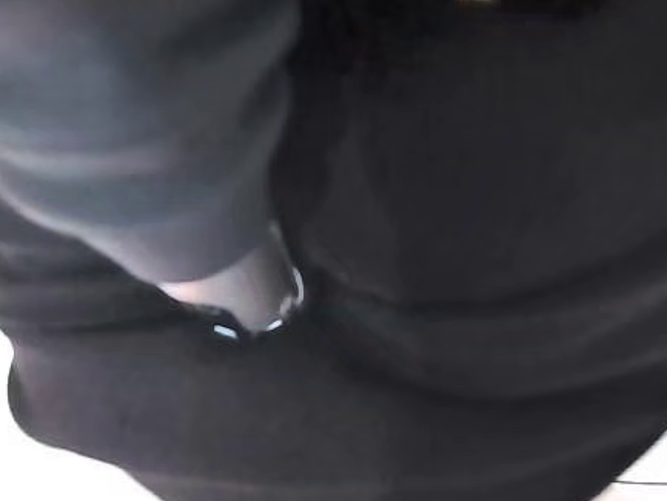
Prompt: The spot at pixel (248, 315) further away than the spot at pixel (88, 71)?
Response: yes

Prompt: The spot at pixel (231, 205) further away than the spot at pixel (11, 278)?
Response: no

Prompt: The spot at pixel (231, 6) further away than the spot at pixel (133, 378)?
Response: no

Prompt: In this picture, how far from the camera is the spot at pixel (621, 327)?
Response: approximately 3.9 inches

Prompt: How far are the spot at pixel (88, 71) and the spot at pixel (231, 6) from each other?
Response: approximately 0.8 inches

Prompt: How far is the spot at pixel (621, 327) from the spot at pixel (248, 315)?
Response: approximately 3.0 inches

Prompt: So how far is the spot at pixel (133, 378) from the spot at pixel (11, 278)?
Response: approximately 1.4 inches

